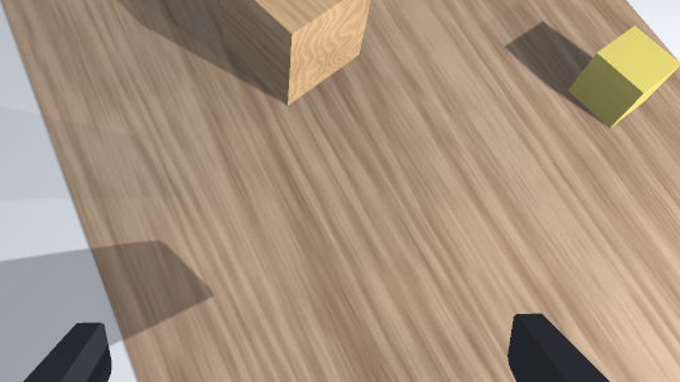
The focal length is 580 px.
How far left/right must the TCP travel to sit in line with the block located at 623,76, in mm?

Roughly 131 millimetres to the right.

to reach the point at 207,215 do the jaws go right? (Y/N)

N

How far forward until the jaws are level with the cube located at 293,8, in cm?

The cube located at 293,8 is 11.0 centimetres ahead.

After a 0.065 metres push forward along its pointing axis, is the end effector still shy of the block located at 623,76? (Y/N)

Y

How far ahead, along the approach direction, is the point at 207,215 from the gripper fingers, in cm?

8.9 centimetres ahead.

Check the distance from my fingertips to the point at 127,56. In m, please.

About 0.174 metres straight-line.

